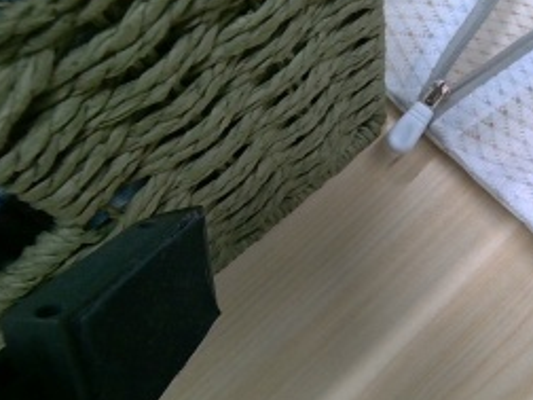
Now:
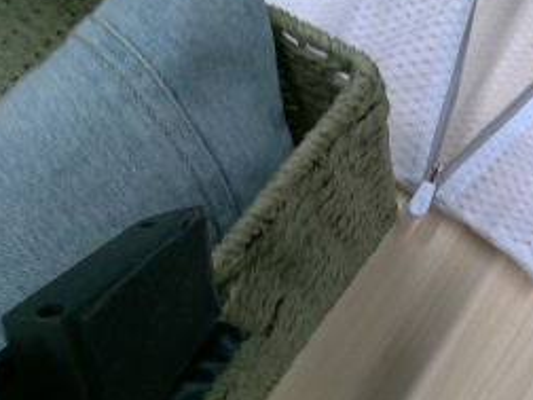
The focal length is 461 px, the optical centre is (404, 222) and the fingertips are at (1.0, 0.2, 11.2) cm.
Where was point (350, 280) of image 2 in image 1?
[293, 204]
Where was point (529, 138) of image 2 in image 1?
out of view
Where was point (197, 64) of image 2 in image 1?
out of view
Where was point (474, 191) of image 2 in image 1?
[488, 130]
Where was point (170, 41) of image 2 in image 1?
out of view
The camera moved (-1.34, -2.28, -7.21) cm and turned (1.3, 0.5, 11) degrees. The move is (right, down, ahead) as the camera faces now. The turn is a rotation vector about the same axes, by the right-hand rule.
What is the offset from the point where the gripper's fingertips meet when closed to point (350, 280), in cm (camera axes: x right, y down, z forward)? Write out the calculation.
Match in image 1: (293, 204)
Lens distortion: small
Corrected for the turn = (293, 204) rotated by (-1.3, -0.5, -11) degrees = (288, 236)
Parallax in x = 288 - 350 = -62 px
Pixels from centre = 288 - 404 = -116 px
Depth = (focal length * move right - pixels from centre * move ahead) / parallax = (461 * (-1.34) - (-116) * (-7.21)) / (-62) = (-617.74 - 836.36) / (-62) = -1454.1 / (-62) = 23.5 cm
Right of the camera = (x - centre x) * depth / focal length = (350 - 404) * 23.5 / 461 = -2.8 cm
Down from the camera = (y - centre y) * depth / focal length = (280 - 222) * 23.5 / 461 = 3.0 cm
From the fingertips = (right, down, depth) - fingertips = (-2.8, 3.0, 23.5) - (1.0, 0.2, 11.2) = (-3.8, 2.8, 12.3) cm
Is that point where the fingertips would close? no
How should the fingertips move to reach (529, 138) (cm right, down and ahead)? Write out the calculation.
Match in image 1: out of view, so can't triangulate
Depth by eye: about 25.8 cm
Right of the camera = (x - centre x) * depth / focal length = (529 - 404) * 25.8 / 461 = 7.0 cm
Down from the camera = (y - centre y) * depth / focal length = (138 - 222) * 25.8 / 461 = -4.7 cm
From the fingertips = (right, down, depth) - fingertips = (7.0, -4.7, 25.8) - (1.0, 0.2, 11.2) = (6.0, -4.9, 14.6) cm
Is that point where the fingertips would close? no
